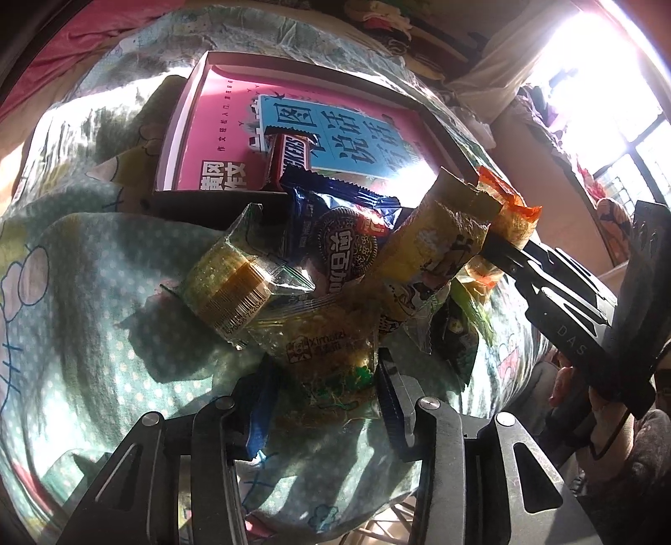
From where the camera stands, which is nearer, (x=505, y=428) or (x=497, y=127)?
(x=505, y=428)

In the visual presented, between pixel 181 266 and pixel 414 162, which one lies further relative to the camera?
pixel 414 162

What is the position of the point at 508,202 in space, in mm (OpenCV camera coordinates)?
(108, -52, 124)

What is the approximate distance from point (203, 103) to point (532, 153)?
6.005 ft

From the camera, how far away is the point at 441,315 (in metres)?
0.155

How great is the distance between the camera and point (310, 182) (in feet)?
0.334

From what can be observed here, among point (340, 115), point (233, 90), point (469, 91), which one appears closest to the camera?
point (233, 90)

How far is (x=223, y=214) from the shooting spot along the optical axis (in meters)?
0.115

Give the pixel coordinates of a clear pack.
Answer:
(331, 356)

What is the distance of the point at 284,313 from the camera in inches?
4.23

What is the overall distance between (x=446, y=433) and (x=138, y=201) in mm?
172

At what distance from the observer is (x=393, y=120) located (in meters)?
0.278

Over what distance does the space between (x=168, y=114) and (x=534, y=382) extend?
0.499 m

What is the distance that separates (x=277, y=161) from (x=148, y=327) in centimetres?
11.7

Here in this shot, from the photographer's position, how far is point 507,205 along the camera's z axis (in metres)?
0.125

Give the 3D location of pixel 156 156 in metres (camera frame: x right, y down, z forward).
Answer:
(-0.113, -0.085, 0.124)

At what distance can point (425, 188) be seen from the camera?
0.233 m

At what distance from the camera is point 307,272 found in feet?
0.386
